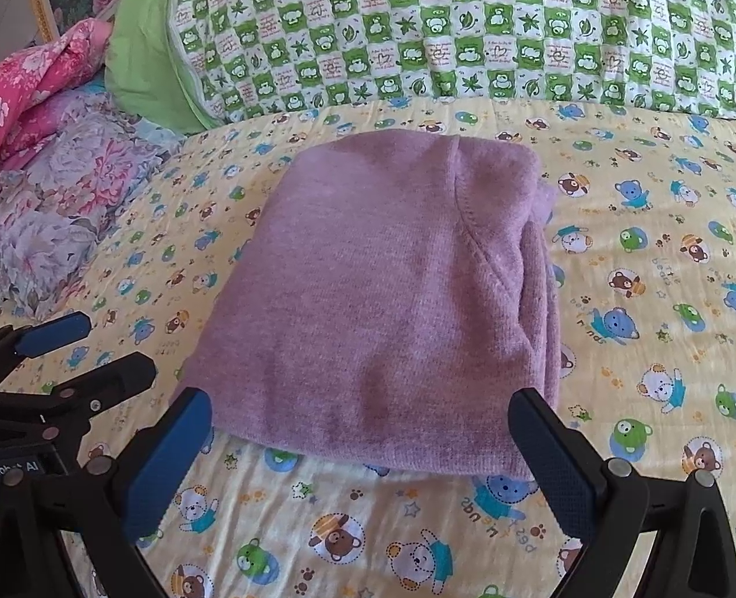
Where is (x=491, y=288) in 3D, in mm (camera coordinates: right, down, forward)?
(70, -5, 195)

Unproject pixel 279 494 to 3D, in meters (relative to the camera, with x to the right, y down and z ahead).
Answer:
(-0.052, 0.119, 0.189)

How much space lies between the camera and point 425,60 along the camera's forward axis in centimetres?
40.5

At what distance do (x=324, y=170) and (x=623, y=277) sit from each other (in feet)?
0.879

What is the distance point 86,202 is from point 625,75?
2.799ft

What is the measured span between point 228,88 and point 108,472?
0.620 m

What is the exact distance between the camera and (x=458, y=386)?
0.164 metres

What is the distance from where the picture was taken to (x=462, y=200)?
0.248 m

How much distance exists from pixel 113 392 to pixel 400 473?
15.4 centimetres

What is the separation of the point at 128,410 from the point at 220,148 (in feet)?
1.434

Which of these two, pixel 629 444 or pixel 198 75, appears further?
pixel 198 75

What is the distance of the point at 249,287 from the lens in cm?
22.6

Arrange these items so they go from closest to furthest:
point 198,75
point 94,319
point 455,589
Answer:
point 455,589 < point 94,319 < point 198,75

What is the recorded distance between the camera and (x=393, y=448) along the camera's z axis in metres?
0.156

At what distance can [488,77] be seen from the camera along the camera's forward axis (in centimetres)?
39.6

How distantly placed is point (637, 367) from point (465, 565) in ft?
0.507

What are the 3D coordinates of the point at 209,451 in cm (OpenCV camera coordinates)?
(-10.9, 10.8, 21.7)

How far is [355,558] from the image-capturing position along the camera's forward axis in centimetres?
15.4

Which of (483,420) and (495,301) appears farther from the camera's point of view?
(495,301)

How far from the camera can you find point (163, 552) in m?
0.162

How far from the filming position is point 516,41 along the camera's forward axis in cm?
34.2

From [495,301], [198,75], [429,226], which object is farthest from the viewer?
[198,75]
